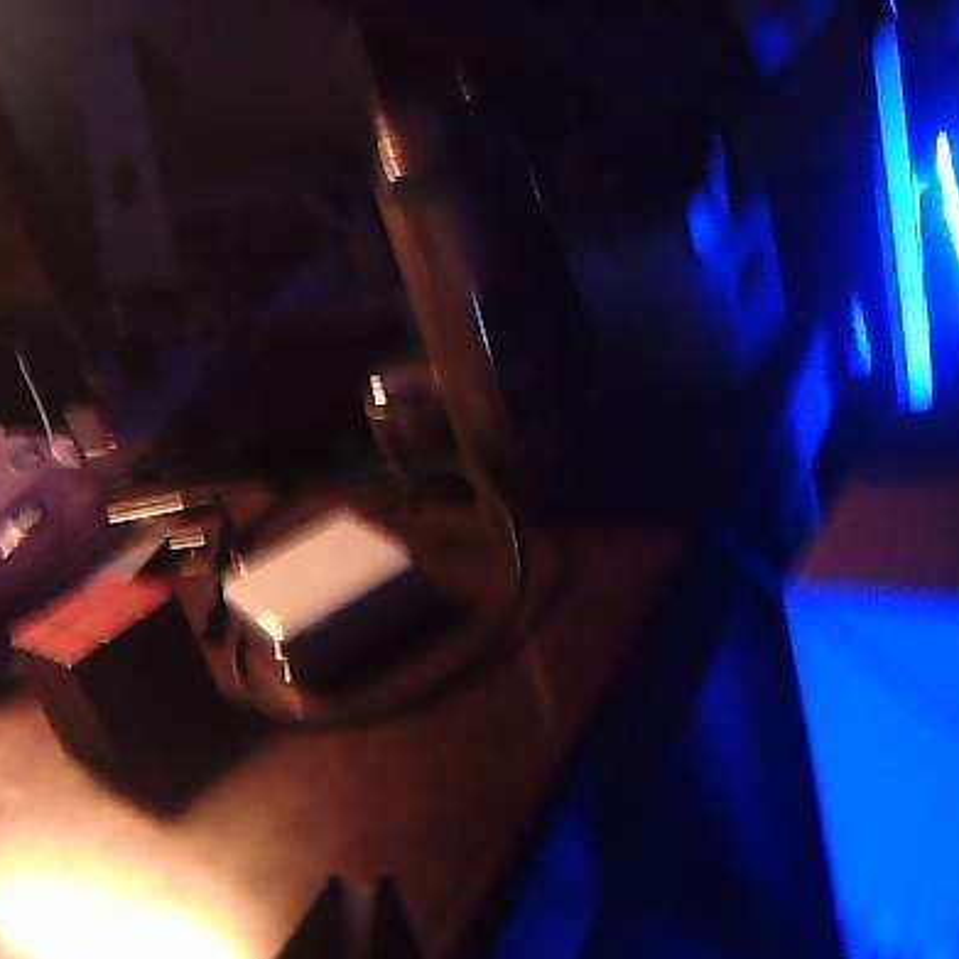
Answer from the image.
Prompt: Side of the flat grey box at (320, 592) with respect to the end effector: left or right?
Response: left

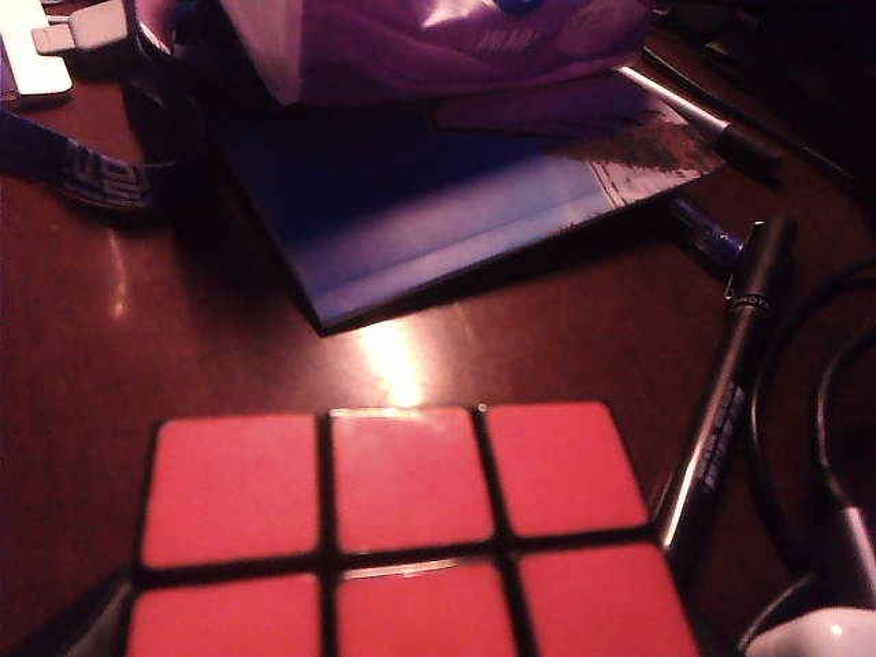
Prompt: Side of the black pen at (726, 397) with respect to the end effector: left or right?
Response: right

